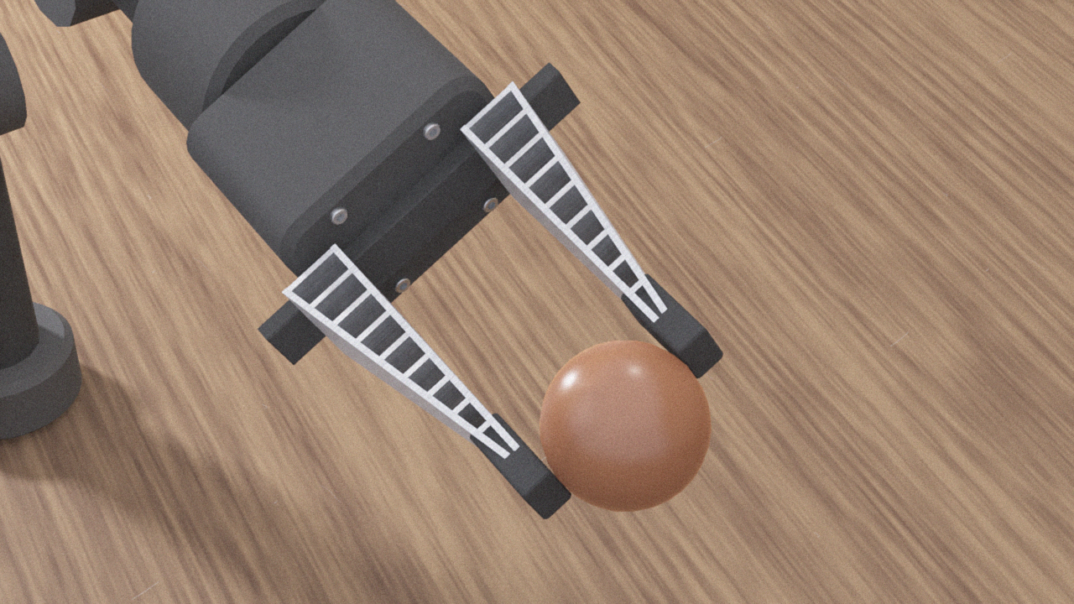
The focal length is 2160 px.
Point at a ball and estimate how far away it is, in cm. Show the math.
Position in the image: (625, 425)
Edge pixels: (539, 426), (711, 426)
Apparent size = 711 - 539 = 172 px
Real size ~ 4.2 cm
Depth = focal length * real size / apparent size = 2160 * 4.2 / 172 = 52.7 cm
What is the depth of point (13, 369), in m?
1.09
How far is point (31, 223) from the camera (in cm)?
124.9
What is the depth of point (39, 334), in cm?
111.3
